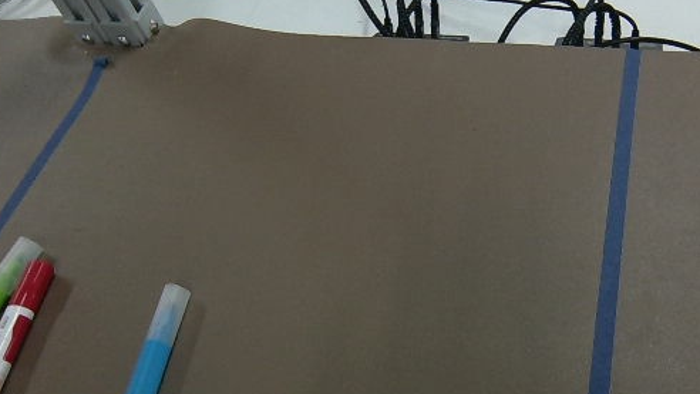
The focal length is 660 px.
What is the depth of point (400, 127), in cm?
44.7
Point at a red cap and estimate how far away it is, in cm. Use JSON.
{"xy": [30, 290], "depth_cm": 39.6}
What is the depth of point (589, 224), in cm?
38.5
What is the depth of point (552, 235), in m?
0.384
